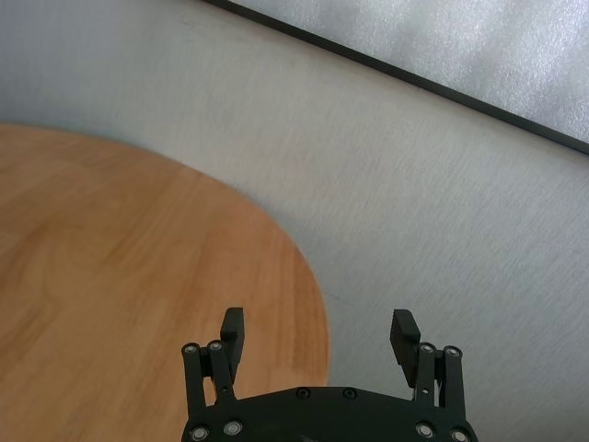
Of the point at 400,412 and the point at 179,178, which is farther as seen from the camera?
the point at 179,178

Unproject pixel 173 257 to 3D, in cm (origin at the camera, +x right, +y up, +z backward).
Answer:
(-13.0, -3.7, -39.1)

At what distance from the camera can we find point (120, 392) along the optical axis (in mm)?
251

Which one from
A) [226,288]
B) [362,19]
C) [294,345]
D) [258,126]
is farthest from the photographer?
[258,126]

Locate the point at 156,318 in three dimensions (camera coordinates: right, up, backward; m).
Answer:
(-0.120, -0.083, -0.316)

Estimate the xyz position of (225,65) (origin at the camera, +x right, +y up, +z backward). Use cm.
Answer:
(-9.8, 22.5, -51.7)

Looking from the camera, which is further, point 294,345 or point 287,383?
point 294,345

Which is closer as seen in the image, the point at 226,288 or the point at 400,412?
the point at 400,412

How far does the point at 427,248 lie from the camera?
0.55m

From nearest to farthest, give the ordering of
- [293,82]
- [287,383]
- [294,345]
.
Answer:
[287,383], [294,345], [293,82]

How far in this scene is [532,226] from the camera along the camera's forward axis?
0.49 meters

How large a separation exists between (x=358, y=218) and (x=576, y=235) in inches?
11.46

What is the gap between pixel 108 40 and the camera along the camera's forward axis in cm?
54.5

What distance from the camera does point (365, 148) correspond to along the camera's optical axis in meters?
0.51

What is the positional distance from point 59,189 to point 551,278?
663 millimetres

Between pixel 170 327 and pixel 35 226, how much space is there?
184mm

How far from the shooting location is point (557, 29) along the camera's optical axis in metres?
0.39

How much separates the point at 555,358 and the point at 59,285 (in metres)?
0.68

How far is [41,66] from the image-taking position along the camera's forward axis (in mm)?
590

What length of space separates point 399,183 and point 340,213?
10.0 centimetres

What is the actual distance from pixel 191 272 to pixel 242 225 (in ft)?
0.43

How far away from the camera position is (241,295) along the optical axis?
14.85 inches

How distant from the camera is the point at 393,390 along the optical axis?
0.67m
